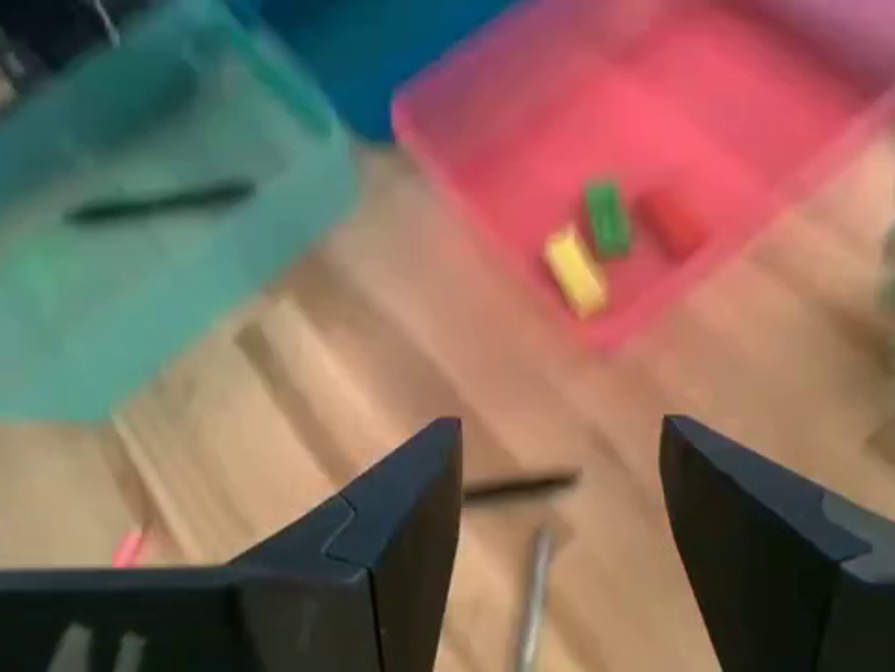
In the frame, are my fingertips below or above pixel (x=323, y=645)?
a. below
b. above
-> b
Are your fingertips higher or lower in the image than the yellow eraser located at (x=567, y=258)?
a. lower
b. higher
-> a
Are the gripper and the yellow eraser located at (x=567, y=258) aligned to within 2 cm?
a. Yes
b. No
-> b
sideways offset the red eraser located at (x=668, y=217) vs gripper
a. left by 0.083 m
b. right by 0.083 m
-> b
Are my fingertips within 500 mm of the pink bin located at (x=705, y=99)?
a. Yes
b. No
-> a
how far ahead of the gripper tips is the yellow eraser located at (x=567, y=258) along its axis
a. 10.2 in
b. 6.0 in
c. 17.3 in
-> a
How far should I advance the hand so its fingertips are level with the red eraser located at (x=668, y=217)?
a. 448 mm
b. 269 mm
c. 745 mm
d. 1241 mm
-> b
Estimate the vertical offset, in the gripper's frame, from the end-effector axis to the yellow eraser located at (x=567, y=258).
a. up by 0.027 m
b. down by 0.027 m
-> b
